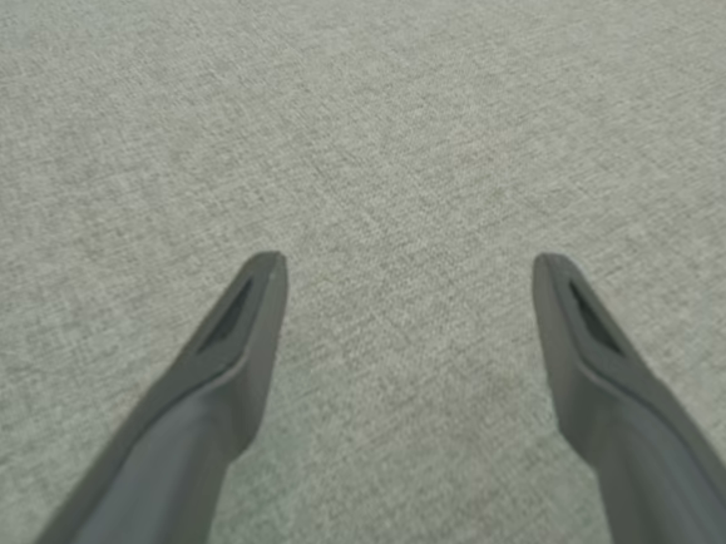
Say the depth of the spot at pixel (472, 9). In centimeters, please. 22
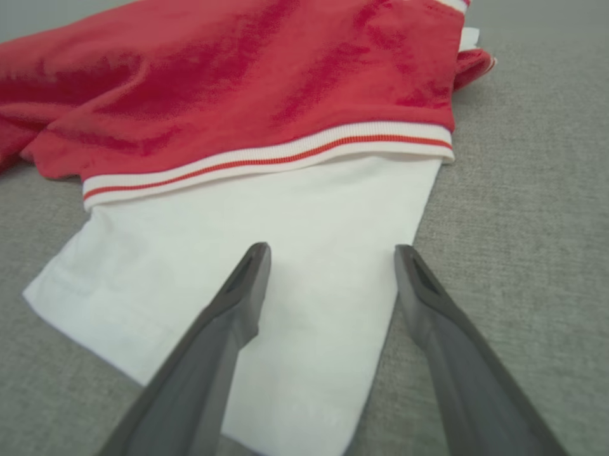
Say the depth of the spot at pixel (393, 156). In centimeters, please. 13
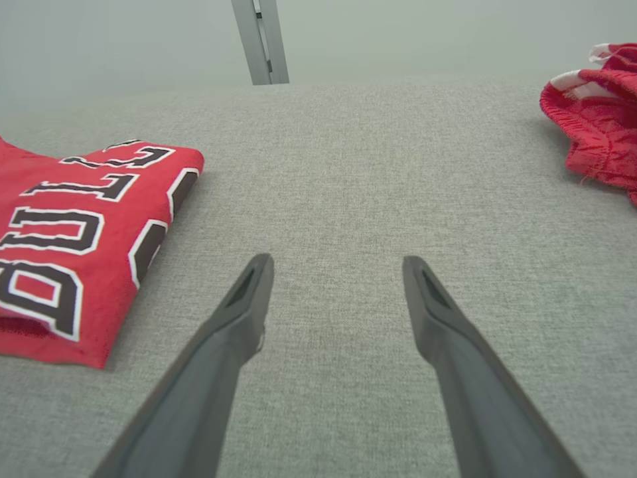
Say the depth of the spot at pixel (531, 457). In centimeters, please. 5
